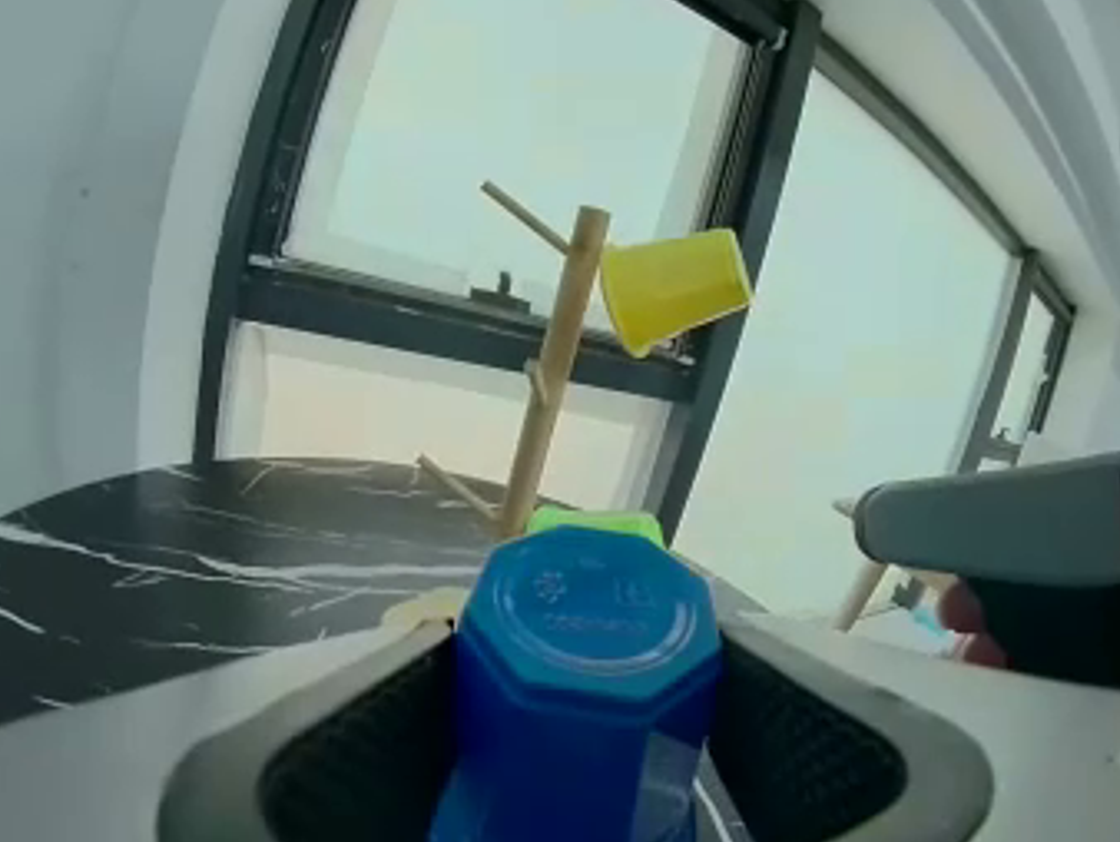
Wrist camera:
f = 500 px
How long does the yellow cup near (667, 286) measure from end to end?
3.1 inches
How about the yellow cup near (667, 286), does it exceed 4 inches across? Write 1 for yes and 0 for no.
0
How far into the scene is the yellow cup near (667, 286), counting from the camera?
11.0 inches
